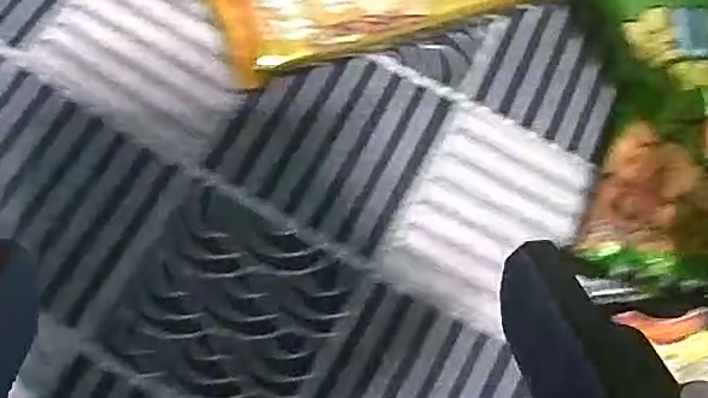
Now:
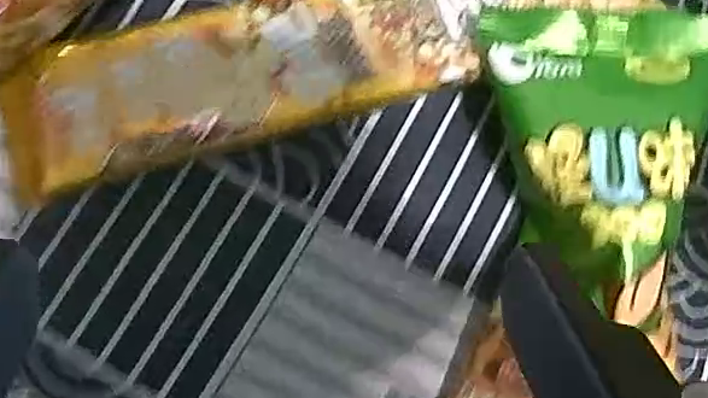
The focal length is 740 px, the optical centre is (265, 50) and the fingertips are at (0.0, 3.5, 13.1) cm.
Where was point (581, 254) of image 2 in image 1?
[670, 104]
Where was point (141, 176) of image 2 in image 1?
[323, 64]
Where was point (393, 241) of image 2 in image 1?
[521, 118]
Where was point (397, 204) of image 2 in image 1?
[520, 87]
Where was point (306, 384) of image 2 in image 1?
[466, 234]
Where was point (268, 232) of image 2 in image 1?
[423, 109]
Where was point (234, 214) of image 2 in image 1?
[394, 96]
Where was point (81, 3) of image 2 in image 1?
out of view
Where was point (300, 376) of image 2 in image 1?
[460, 228]
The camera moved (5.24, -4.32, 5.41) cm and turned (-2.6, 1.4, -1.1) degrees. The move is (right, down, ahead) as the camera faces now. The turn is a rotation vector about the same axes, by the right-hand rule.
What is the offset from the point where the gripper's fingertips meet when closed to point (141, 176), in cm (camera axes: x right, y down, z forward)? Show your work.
In image 1: (323, 64)
Lens distortion: small
With the camera's turn undone = (323, 64) rotated by (2.6, -1.4, 1.1) degrees = (305, 31)
Shift in x = 305 - 141 = 164 px
Pixels from centre = 305 - 265 = 40 px
Depth = (focal length * move right - pixels from centre * move ahead) / shift = (740 * 5.24 - 40 * 5.41) / 164 = (3877.6 - 216.4) / 164 = 3661.2 / 164 = 22.3 cm
Right of the camera = (x - centre x) * depth / focal length = (141 - 265) * 22.3 / 740 = -3.7 cm
Down from the camera = (y - centre y) * depth / focal length = (176 - 50) * 22.3 / 740 = 3.8 cm
Offset = (right, down, depth) - fingertips = (-3.7, 3.8, 22.3) - (0.0, 3.5, 13.1) = (-3.7, 0.3, 9.2) cm
Is that point where the fingertips would close? no
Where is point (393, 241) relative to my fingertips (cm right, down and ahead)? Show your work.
In image 1: (521, 118)
Lens distortion: small
With the camera's turn undone = (521, 118) rotated by (2.6, -1.4, 1.1) degrees = (499, 89)
Shift in y = 89 - 241 = -152 px
Pixels from centre = 89 - 50 = 39 px
Depth = (focal length * move down - pixels from centre * move ahead) / shift = (740 * (-4.32) - 39 * 5.41) / (-152) = (-3196.8 - 210.99) / (-152) = -3407.79 / (-152) = 22.4 cm
Right of the camera: about 4.0 cm
Down from the camera: about 6.0 cm
Offset = (right, down, depth) - fingertips = (4.0, 6.0, 22.4) - (0.0, 3.5, 13.1) = (4.0, 2.5, 9.3) cm
Is that point where the fingertips would close? no
